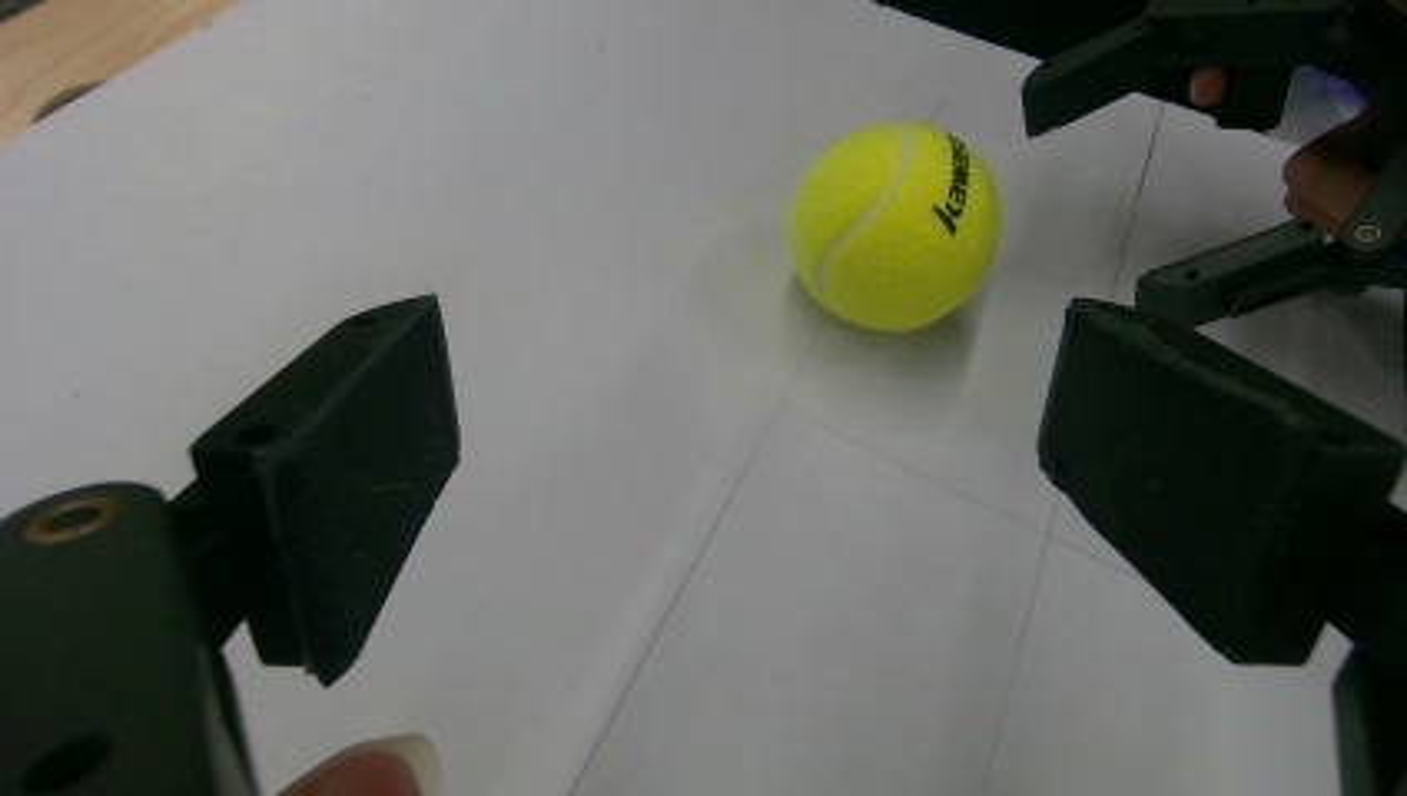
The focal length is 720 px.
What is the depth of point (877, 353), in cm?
25.2
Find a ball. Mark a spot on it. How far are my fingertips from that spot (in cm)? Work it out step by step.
Where the fingertips would meet: at (735, 367), depth ≈ 10.8 cm
Ball: at (897, 230), depth ≈ 20.7 cm
Ahead = object depth - fingertip depth = 20.7 - 10.8 = 9.9 cm
Right of the fingertips ≈ 5.1 cm
Down from the fingertips ≈ -4.4 cm
Straight-line distance = sqrt(ahead^2 + right^2 + down^2) = sqrt(9.9^2 + 5.1^2 + (-4.4)^2) = 12.0 cm
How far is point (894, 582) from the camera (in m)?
0.209
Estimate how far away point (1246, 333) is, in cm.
27.3
